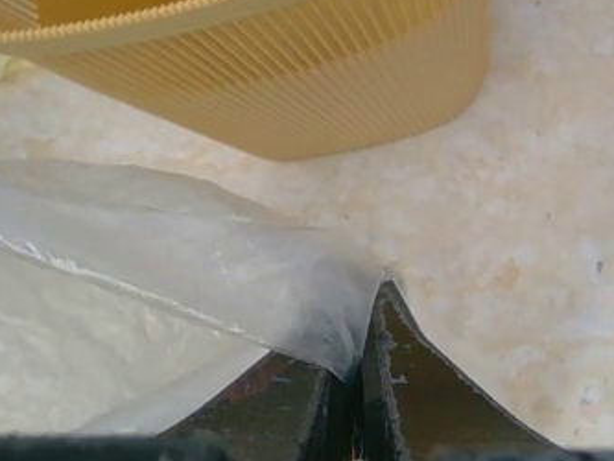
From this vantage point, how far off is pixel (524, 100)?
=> 0.516 m
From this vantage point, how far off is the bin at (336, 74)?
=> 0.351 m
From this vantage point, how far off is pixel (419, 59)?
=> 0.371 m
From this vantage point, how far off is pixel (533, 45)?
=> 0.518 m
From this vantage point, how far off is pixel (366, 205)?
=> 0.536 m
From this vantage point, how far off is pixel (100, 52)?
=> 0.284 m
